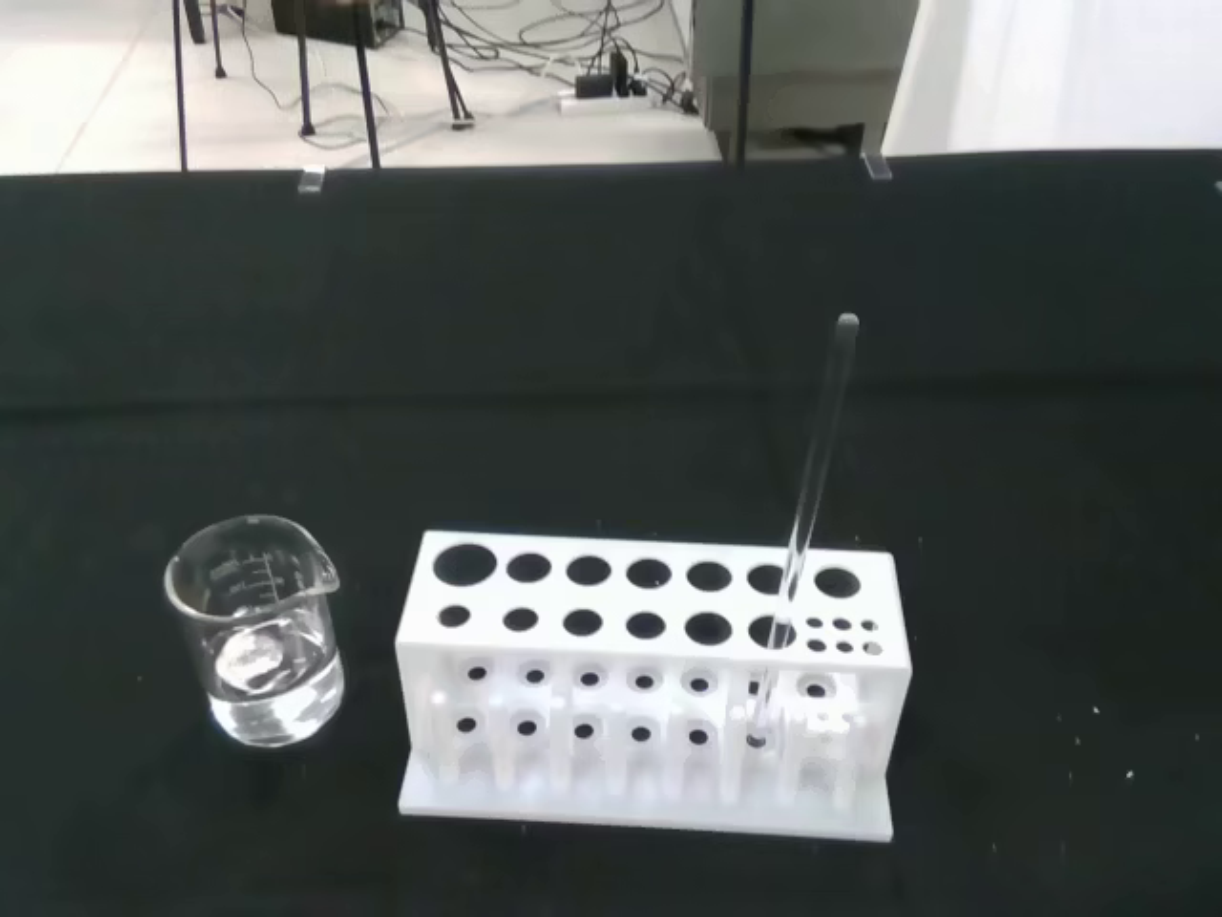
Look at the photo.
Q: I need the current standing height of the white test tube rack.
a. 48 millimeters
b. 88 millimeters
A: b
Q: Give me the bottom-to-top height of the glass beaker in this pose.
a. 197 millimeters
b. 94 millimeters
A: b
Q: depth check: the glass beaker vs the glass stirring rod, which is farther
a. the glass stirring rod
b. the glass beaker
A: b
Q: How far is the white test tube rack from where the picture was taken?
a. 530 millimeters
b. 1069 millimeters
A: a
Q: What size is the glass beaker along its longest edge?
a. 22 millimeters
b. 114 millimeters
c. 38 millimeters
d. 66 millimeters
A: b
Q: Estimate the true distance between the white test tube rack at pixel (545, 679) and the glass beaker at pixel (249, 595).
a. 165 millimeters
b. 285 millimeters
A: a
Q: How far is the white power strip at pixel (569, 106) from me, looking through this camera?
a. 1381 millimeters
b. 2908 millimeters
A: b
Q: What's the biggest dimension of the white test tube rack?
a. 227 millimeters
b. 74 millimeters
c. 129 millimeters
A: a
